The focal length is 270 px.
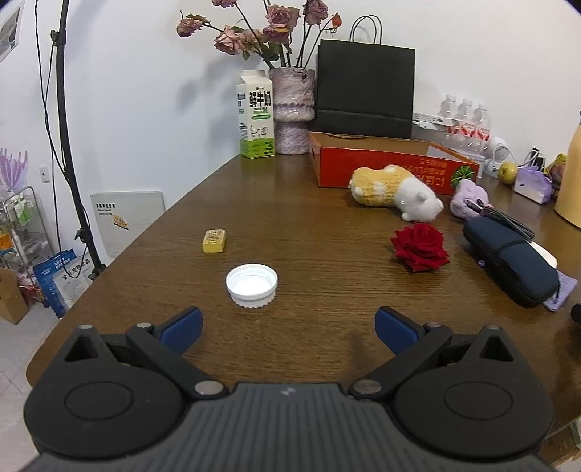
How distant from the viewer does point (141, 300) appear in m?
0.209

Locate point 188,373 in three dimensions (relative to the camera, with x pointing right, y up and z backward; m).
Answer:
(-0.028, -0.036, -0.065)

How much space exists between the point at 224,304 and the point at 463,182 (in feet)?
1.309

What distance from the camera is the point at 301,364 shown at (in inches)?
6.42

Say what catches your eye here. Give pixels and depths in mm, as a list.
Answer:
- white cap (251,285): 208 mm

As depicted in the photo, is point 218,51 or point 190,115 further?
point 190,115

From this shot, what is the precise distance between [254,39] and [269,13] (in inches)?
4.81

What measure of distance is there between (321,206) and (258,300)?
21.9 centimetres

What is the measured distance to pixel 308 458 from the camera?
1.49 inches

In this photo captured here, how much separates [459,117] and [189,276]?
854 mm

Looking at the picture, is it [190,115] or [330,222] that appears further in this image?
[190,115]

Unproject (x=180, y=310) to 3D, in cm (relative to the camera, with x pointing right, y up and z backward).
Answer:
(-8.8, -5.6, -20.3)

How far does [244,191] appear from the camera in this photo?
44.6 cm

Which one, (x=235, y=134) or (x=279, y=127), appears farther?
(x=235, y=134)

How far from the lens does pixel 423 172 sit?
0.435 m

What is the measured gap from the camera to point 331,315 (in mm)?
202

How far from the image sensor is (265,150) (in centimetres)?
67.4

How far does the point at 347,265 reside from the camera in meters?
0.259
